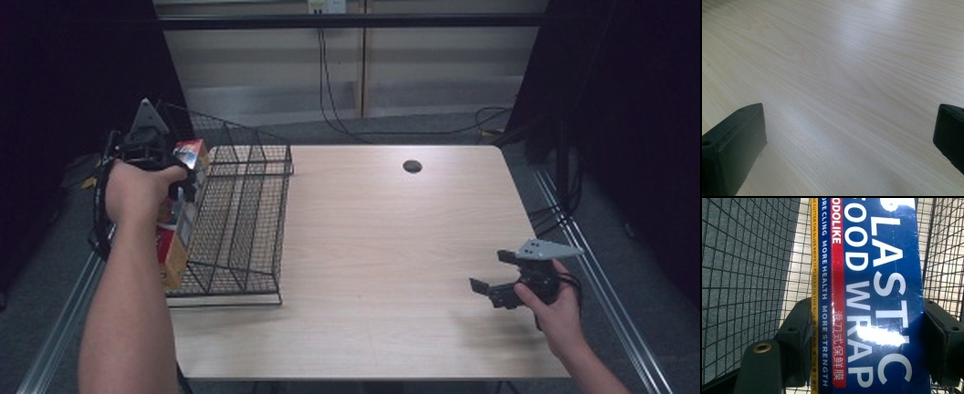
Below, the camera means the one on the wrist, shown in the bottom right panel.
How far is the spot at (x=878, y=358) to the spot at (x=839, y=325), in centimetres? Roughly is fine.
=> My estimate is 2 centimetres.
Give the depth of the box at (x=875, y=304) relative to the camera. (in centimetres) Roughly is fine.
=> Depth: 8 centimetres.
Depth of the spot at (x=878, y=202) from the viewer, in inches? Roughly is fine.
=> I'd say 3 inches.
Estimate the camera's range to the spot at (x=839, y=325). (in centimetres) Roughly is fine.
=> It's roughly 8 centimetres from the lens.
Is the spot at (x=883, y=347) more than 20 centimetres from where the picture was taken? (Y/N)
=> N
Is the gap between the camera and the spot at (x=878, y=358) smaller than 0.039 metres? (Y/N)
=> N
